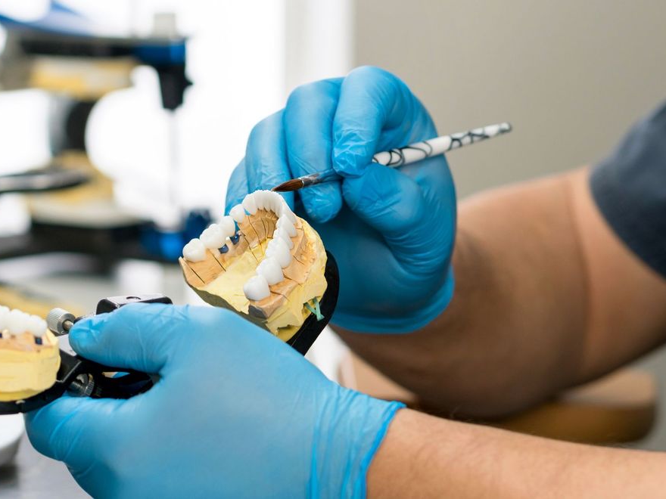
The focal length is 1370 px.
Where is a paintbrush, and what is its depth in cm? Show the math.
Position in the image: (407, 154)
Endpoints: (272, 189), (510, 125)
Apparent size = √((510 − 272)² + (189 − 125)²) = 246 px
Real size ≈ 11.5 cm
Depth = focal length × real size / apparent size = 1370 × 11.5 / 246 = 64.0 cm
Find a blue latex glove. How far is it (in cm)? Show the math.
Position in the image: (368, 196)
Endpoints: (309, 83), (426, 323)
Apparent size = √((426 − 309)² + (323 − 83)²) = 267 px
Real size ≈ 12.6 cm
Depth = focal length × real size / apparent size = 1370 × 12.6 / 267 = 64.7 cm
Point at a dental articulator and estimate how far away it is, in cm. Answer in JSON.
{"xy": [42, 350], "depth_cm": 49.5}
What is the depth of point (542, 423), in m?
0.813
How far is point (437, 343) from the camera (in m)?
0.741
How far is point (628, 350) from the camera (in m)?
0.836
